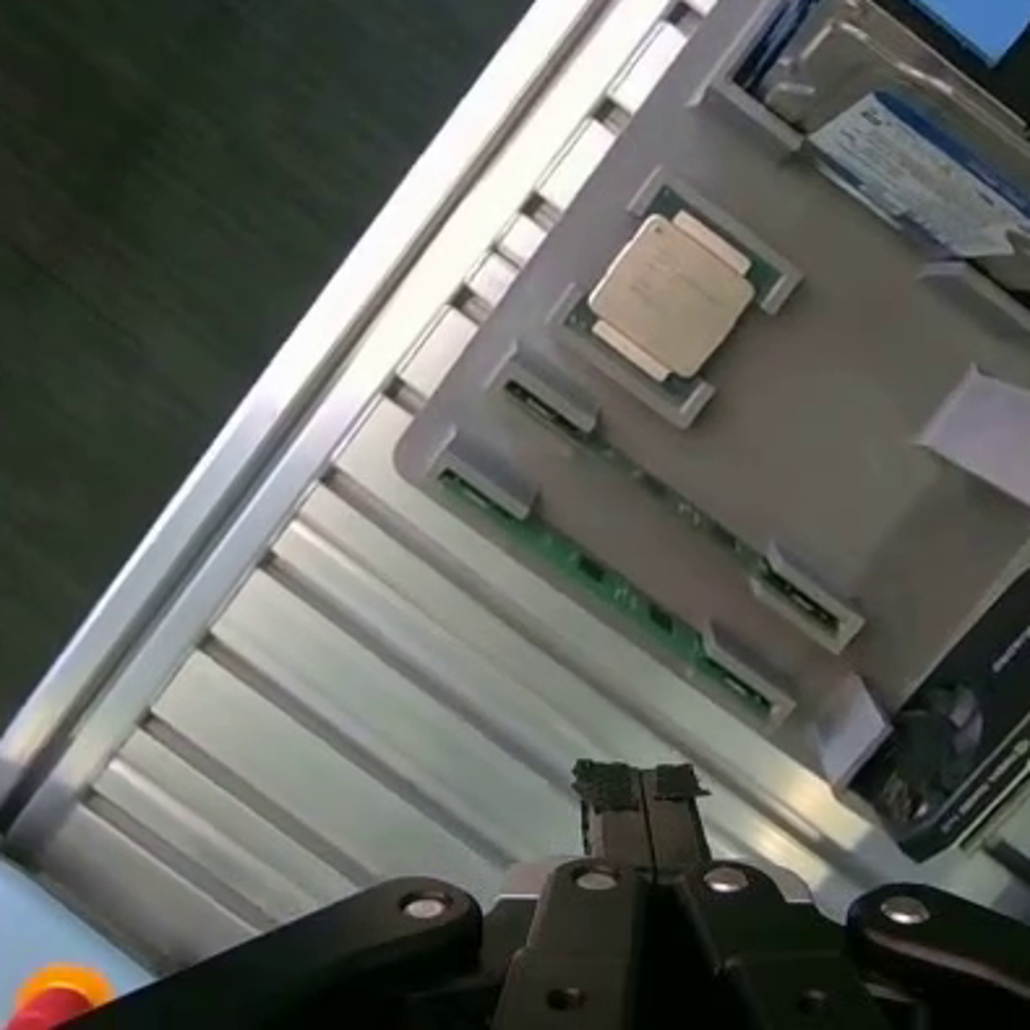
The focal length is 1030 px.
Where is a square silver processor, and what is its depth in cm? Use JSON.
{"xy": [671, 288], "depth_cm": 33.2}
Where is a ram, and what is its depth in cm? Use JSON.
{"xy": [616, 582], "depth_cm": 35.0}
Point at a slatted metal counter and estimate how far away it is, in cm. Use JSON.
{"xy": [345, 679], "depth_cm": 37.7}
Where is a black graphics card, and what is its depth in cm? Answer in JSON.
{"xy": [1002, 684], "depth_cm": 30.4}
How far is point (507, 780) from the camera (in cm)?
38.1
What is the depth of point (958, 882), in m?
0.381
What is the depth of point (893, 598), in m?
0.357
